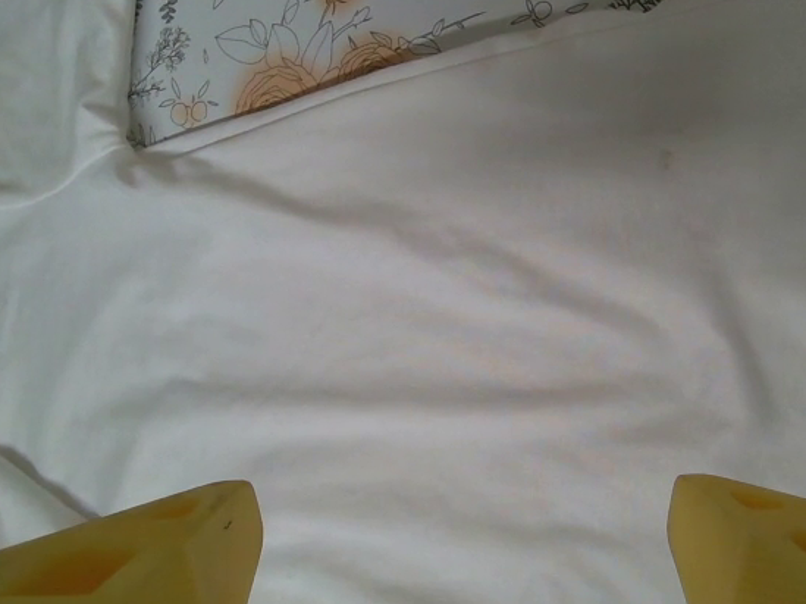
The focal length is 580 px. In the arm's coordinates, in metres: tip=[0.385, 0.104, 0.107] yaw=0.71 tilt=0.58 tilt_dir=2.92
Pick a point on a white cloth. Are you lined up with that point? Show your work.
White cloth: at (621, 263)
Going straight down, the gripper lands at: (570, 402)
Error right in the picture ≈ 0.017 m
Error up in the picture ≈ 0.043 m
Picture right, in the arm's axes = (cos(yaw), sin(yaw)) = (cos(0.71), sin(0.71)) = (0.758, 0.652)
Picture up, in the arm's axes = (-sin(yaw), cos(yaw)) = (-0.652, 0.758)
Move = error right × picture right + error up × picture up = 0.017 × (0.758, 0.652) + 0.043 × (-0.652, 0.758) = (-0.015, 0.044) m
New position = tip + move = (0.385, 0.104) + (-0.015, 0.044) = (0.370, 0.148) m
Length of the move = √((-0.015)² + 0.044²) = 0.046 m
Lined up (within 0.02 m)? 0.046 ≥ 0.02, so no
